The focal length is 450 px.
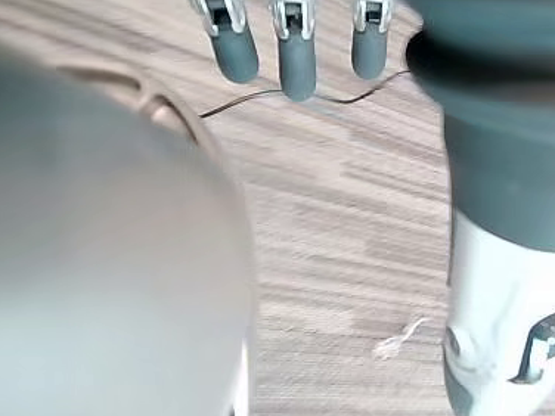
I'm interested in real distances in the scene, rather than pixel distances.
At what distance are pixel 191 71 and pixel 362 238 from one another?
1.154 feet

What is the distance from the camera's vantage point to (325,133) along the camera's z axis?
68.9cm

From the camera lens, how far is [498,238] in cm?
6.9

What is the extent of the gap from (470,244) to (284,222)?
1.915 feet

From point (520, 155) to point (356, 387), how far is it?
69.2cm

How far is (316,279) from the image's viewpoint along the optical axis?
2.195ft

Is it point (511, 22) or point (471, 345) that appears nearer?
point (511, 22)

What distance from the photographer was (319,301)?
669 mm

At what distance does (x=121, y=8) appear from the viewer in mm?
595

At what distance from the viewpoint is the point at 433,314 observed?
745mm

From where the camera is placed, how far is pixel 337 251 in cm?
68.4

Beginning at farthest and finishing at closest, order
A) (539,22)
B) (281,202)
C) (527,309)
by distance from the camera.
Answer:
(281,202) → (527,309) → (539,22)

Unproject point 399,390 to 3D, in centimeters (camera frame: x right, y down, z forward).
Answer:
(19.7, 29.3, 71.1)

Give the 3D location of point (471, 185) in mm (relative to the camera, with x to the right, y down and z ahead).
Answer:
(31, -4, 66)

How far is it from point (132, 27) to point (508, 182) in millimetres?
623

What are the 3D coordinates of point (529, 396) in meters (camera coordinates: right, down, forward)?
(0.057, 0.043, 0.095)

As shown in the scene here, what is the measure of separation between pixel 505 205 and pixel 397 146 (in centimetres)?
70.2

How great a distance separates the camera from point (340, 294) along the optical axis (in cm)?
68.2

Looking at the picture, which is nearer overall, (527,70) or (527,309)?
(527,70)

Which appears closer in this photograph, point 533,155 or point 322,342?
point 533,155

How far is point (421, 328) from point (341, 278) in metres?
0.179

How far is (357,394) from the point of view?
0.684 m

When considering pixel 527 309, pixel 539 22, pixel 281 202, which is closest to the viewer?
pixel 539 22
